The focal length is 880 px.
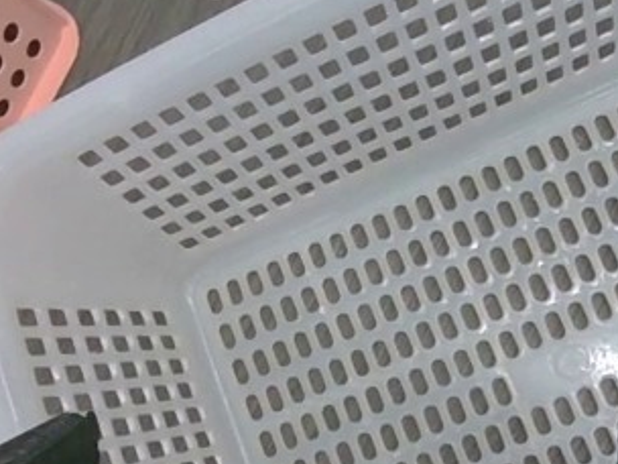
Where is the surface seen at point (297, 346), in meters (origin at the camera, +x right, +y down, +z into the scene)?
(-0.004, 0.047, 0.358)

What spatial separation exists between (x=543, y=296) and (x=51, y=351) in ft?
0.595

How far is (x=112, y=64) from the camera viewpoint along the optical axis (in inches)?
16.09

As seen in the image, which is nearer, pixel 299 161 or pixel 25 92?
pixel 299 161

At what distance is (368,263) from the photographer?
35.5cm

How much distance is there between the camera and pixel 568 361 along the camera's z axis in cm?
32.5

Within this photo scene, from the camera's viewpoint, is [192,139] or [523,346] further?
[523,346]

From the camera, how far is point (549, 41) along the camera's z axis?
12.35 inches

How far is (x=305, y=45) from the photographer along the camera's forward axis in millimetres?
287

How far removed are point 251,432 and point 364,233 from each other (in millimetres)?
93

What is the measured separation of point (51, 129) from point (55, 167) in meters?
0.013

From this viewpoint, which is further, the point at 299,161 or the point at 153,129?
the point at 299,161

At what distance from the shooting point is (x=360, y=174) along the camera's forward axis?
0.350 m

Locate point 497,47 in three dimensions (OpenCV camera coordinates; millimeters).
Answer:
(66, -63, 311)

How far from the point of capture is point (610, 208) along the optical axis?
33.4 cm

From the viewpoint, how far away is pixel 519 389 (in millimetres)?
328

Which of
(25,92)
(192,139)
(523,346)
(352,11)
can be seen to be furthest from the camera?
(25,92)

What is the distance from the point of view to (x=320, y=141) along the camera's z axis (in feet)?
1.069

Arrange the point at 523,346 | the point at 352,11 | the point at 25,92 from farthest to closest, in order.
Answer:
the point at 25,92, the point at 523,346, the point at 352,11

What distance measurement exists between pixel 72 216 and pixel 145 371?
0.064 meters

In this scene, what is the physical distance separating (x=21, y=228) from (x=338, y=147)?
0.115 meters

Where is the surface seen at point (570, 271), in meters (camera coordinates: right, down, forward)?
(0.100, 0.015, 0.331)

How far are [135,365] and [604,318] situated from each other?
17.8 centimetres
